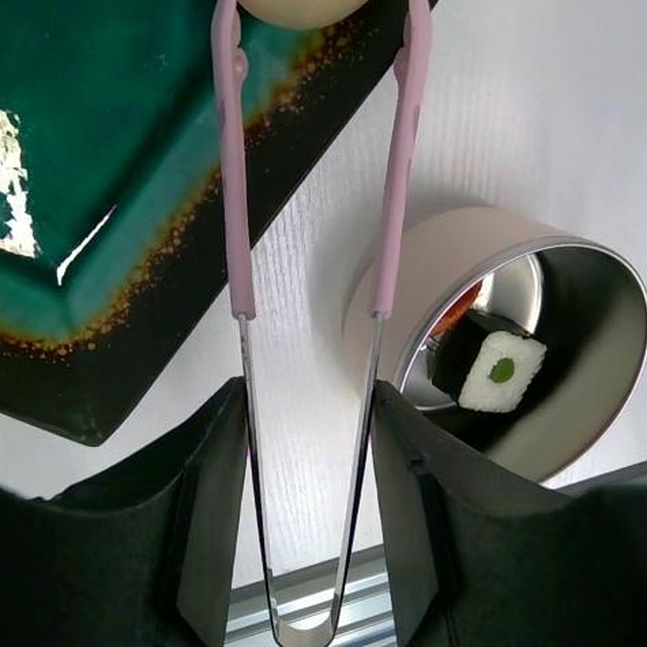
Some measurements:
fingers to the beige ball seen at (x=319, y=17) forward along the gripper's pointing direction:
81 mm.
